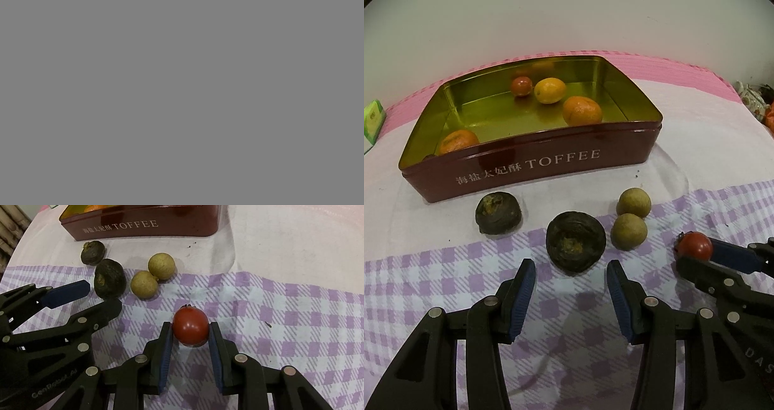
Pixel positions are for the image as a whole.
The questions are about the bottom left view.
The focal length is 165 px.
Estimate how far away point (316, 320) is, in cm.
11.0
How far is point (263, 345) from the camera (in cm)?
10.8
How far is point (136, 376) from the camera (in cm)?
6.5
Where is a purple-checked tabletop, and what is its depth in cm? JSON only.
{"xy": [311, 307], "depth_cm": 11.7}
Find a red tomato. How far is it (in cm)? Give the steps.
Pixel: (190, 326)
Endpoints: (189, 347), (190, 305)
Size in pixels = sqrt((190 - 189)^2 + (347 - 305)^2) = 42 px
Actual size ≈ 3.0 cm
Depth = focal length * actual size / size in pixels = 165 * 3.0 / 42 = 11.8 cm
